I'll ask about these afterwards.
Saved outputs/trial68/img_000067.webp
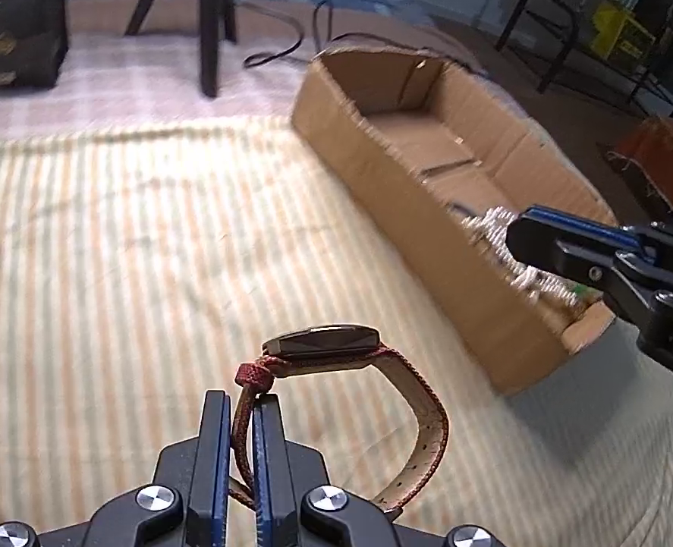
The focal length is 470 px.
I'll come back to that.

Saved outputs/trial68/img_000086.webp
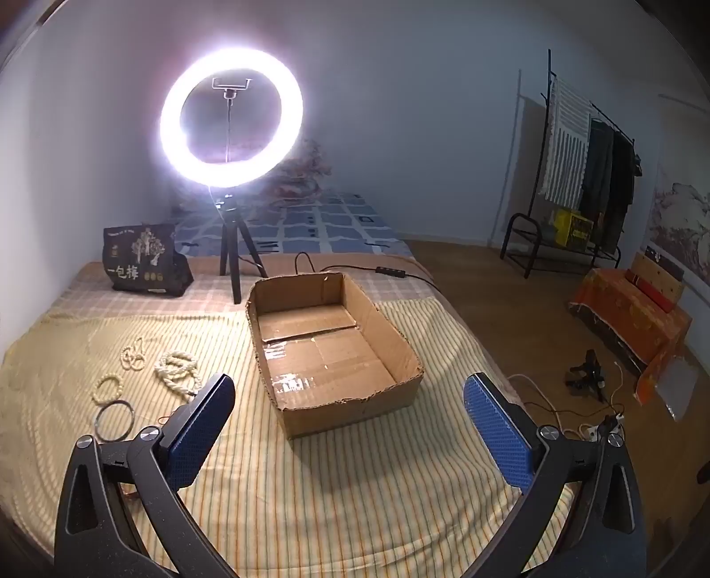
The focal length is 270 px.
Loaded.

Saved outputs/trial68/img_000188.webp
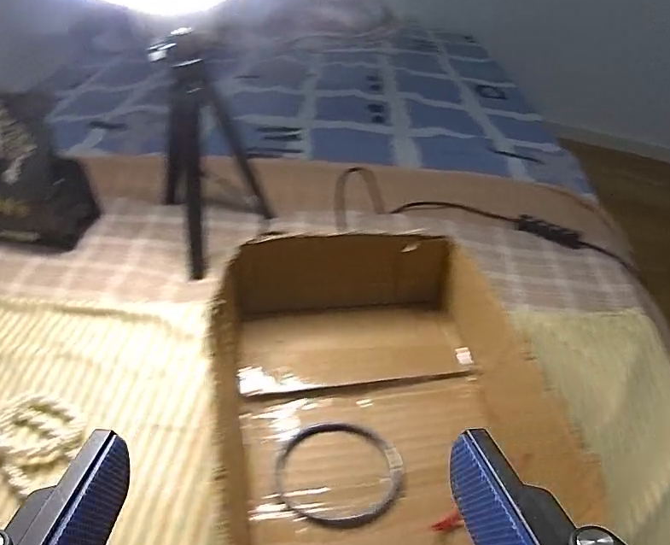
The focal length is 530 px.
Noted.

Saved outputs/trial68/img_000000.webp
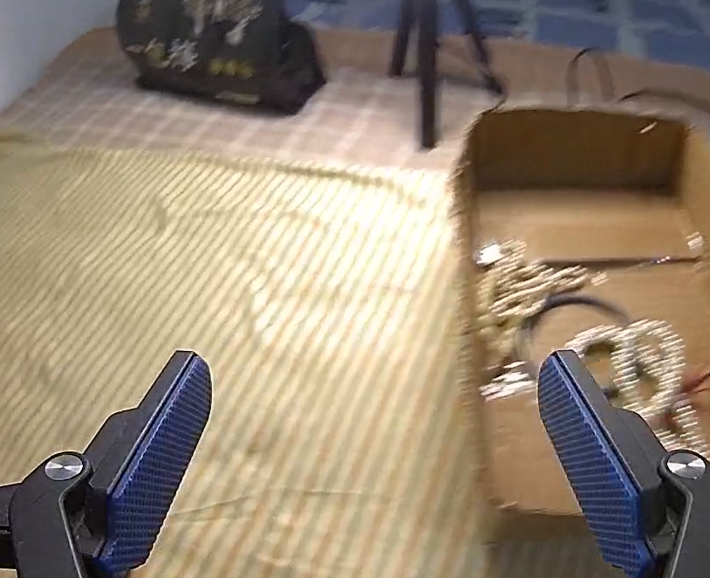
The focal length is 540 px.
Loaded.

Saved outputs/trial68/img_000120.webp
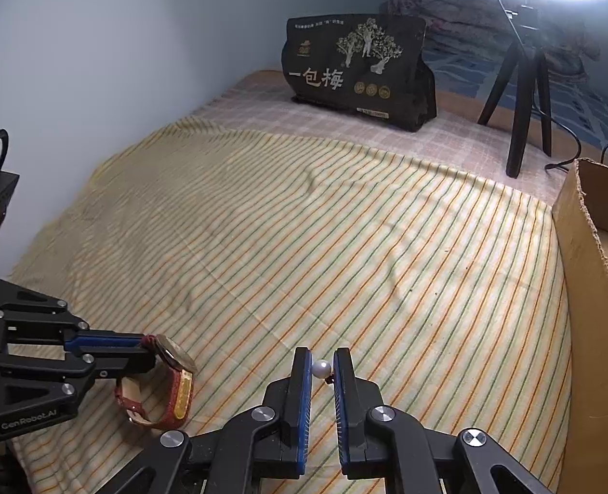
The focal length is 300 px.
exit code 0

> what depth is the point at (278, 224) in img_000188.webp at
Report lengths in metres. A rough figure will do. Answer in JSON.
{"value_m": 0.49}
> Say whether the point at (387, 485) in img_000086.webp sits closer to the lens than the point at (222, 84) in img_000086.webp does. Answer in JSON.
{"value": true}
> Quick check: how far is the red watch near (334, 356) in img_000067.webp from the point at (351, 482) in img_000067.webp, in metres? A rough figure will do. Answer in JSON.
{"value_m": 0.12}
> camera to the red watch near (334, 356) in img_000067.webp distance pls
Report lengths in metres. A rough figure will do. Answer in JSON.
{"value_m": 0.12}
